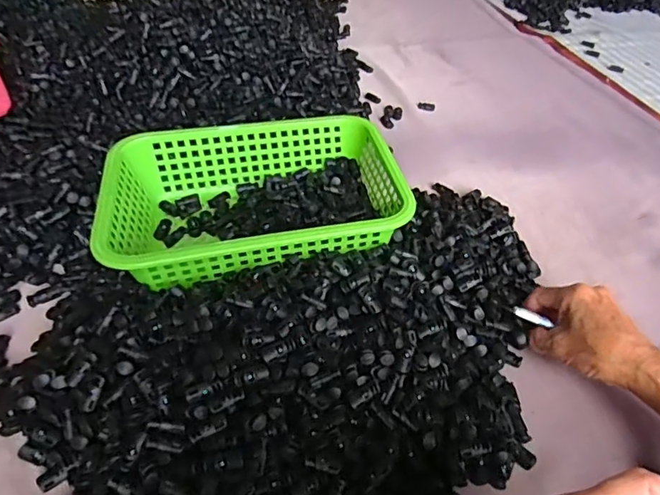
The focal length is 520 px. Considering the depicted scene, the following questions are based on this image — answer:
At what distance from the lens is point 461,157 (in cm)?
73.2

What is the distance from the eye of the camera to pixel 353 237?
0.52m

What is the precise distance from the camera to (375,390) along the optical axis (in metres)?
0.41

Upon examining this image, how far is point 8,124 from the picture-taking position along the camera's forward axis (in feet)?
2.31

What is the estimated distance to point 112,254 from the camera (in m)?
0.49

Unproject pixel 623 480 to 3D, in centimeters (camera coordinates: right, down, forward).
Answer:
(13.0, 10.3, 21.5)

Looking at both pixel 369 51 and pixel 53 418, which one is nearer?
pixel 53 418

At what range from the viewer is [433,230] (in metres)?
0.55

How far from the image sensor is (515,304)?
0.47 m

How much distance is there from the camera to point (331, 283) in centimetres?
48.4

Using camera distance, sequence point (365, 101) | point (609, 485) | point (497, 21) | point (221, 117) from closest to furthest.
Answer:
point (609, 485)
point (221, 117)
point (365, 101)
point (497, 21)

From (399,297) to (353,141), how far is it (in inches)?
10.66

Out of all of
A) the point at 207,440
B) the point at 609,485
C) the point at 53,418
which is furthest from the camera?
the point at 53,418

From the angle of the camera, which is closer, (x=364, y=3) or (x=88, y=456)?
(x=88, y=456)

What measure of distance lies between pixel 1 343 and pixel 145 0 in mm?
551

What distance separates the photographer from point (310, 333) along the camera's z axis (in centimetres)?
43.7

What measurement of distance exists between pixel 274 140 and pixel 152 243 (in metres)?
0.19

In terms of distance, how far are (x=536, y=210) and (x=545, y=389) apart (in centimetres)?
27.4

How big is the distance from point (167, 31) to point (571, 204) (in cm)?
59.5

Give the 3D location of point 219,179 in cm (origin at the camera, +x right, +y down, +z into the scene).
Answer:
(-13.1, -8.4, 66.2)

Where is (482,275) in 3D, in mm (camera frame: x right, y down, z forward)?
(151, 28, 493)

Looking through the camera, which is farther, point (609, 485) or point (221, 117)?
point (221, 117)

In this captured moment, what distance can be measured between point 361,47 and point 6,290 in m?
0.79
